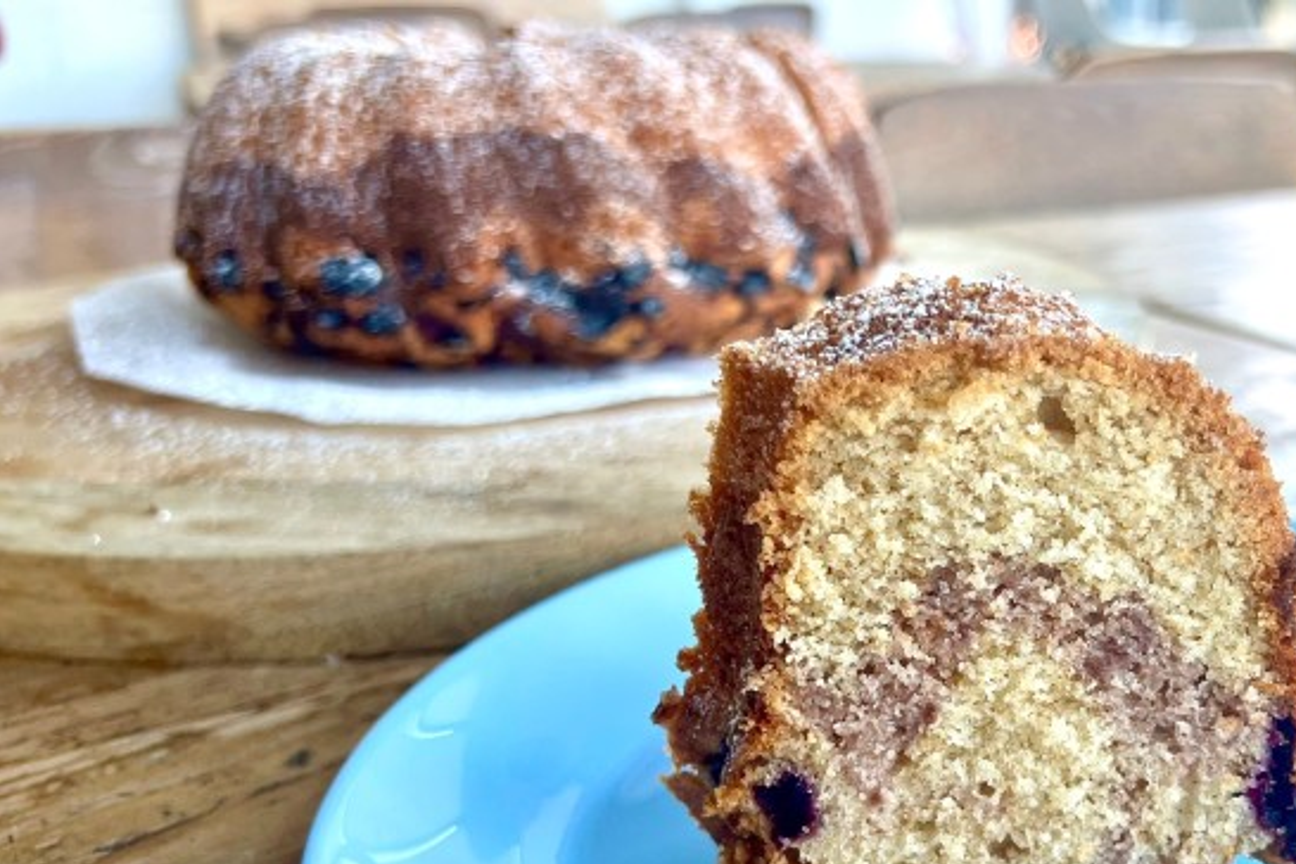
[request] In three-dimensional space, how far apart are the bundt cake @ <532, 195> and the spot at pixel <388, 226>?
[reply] 4.8 cm.
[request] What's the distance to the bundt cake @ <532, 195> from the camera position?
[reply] 71.5 cm.
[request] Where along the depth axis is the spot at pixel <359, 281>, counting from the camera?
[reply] 70.8 cm.
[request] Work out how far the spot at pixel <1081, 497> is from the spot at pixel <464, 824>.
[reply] 16.3 cm.
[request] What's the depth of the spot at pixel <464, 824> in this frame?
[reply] 50.0 cm.
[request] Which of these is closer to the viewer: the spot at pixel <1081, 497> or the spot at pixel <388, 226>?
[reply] The spot at pixel <1081, 497>.
